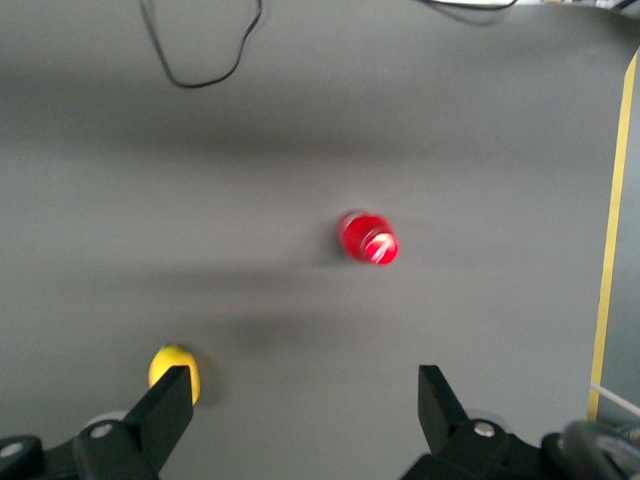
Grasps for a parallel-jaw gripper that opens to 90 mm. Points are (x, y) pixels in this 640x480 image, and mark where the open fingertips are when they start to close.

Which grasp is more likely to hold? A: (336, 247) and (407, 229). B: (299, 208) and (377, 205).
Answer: A

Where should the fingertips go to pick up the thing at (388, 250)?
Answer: [[352, 266], [387, 217]]

